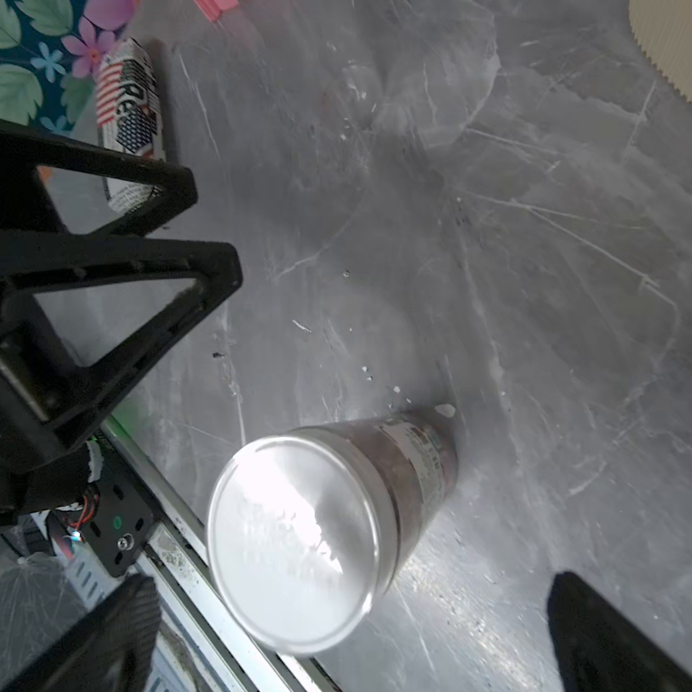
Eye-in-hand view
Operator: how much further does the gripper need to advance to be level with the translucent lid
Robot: 2.9 cm
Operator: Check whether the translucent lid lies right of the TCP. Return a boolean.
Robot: False
